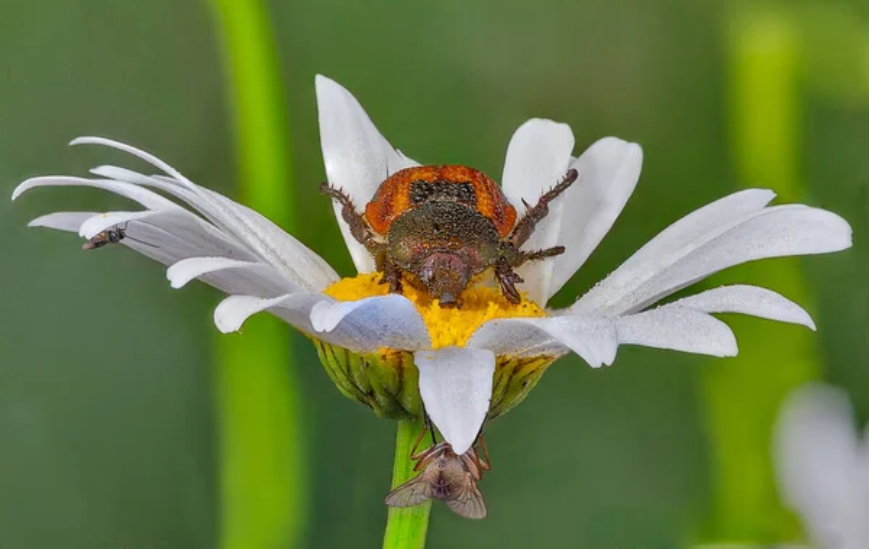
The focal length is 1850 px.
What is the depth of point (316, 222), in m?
0.115
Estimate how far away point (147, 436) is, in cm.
11.6
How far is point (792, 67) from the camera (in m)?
0.109
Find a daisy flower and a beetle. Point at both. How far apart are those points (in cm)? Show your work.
Daisy flower: pixel (483, 326), depth ≈ 8.0 cm
Beetle: pixel (448, 229), depth ≈ 8.6 cm
Gap in the image plane ≈ 0.5 cm
Depth gap = 8.6 − 8.0 = 0.6 cm
Total distance = √(gap in the image plane² + depth gap²) = √(0.5² + 0.6²) = 0.8 cm
